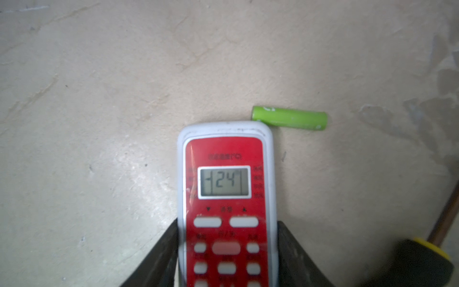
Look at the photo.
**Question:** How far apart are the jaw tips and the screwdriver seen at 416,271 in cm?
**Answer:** roughly 9.8 cm

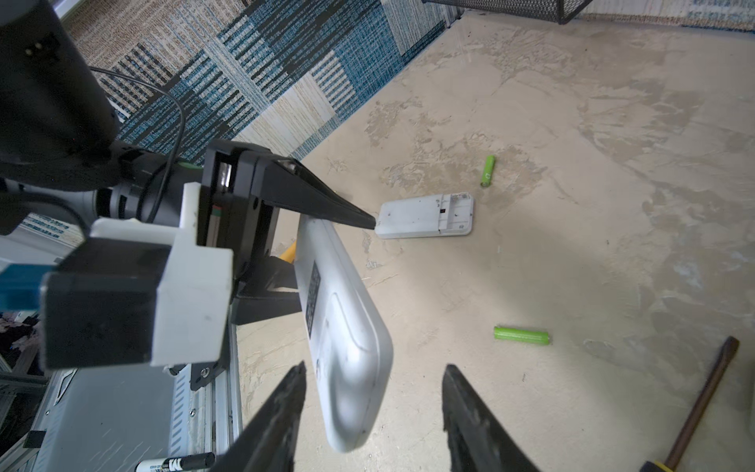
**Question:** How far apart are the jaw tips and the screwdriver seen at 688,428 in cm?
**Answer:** roughly 22.8 cm

